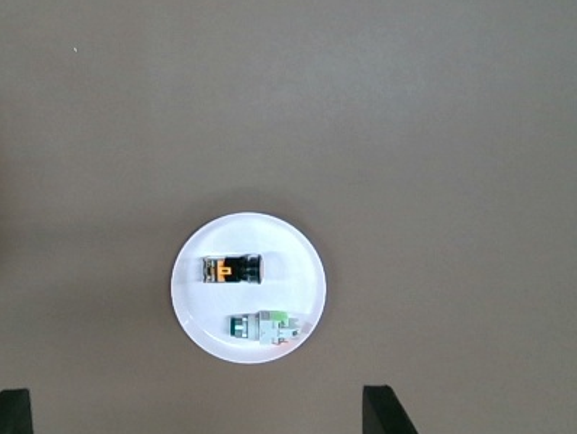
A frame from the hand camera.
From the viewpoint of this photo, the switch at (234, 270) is 64.7cm away.
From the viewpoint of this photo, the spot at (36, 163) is 65.0cm away.
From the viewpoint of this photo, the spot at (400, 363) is 71.4cm away.
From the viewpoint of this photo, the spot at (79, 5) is 62.5cm away.
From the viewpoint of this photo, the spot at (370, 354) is 71.0cm away.
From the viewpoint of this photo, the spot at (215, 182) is 66.7cm away.
